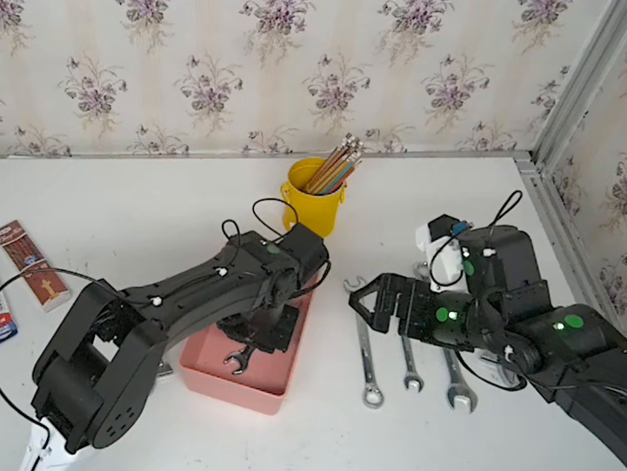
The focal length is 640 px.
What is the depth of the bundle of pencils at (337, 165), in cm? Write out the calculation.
Physical size ≈ 11.3 cm
Opposite edges: (318, 194), (356, 136)
Apparent size = √((356 - 318)² + (194 - 136)²) = 69 px
Depth = focal length × physical size / apparent size = 640 × 11.3 / 69 = 104.8 cm
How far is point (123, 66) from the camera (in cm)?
112.2
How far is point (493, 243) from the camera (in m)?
0.60
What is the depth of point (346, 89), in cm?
116.9
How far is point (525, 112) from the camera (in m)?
1.21
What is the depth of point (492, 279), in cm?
61.3
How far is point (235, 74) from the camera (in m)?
1.14
